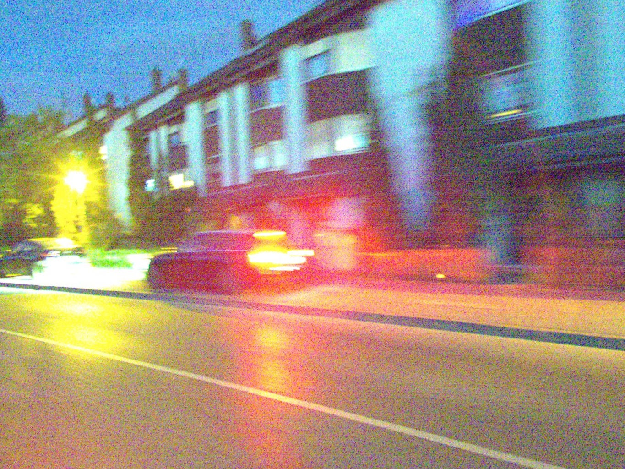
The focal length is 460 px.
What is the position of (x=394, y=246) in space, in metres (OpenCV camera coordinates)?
(1.91, 0.27, 10.66)

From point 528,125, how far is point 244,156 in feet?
41.2

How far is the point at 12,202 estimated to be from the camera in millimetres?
24793

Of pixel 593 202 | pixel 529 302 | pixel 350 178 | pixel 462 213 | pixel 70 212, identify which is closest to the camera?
pixel 529 302

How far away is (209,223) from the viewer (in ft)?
55.1

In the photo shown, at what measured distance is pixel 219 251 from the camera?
414 inches

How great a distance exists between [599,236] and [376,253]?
4.52 metres

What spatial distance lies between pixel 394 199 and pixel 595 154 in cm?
408

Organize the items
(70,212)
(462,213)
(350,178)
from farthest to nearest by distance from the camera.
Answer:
(70,212), (350,178), (462,213)

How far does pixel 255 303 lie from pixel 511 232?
7133 mm

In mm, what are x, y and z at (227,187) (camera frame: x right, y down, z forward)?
(-3986, -2165, 21355)

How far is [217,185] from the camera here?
21899 mm

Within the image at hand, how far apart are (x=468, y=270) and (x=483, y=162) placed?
227 centimetres

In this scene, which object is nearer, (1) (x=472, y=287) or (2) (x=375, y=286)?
(1) (x=472, y=287)

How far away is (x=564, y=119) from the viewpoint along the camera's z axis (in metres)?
10.5

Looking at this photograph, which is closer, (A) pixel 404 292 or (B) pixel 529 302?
(B) pixel 529 302

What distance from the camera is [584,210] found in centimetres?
1029

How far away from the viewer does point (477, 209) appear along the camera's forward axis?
9.26 meters

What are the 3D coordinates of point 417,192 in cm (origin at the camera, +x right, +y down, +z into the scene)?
(312, -121, 1366)

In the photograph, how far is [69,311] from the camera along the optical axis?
9.90m

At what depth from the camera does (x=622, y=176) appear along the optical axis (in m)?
10.4

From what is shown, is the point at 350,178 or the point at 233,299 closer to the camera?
the point at 233,299

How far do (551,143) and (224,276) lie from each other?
26.0 feet
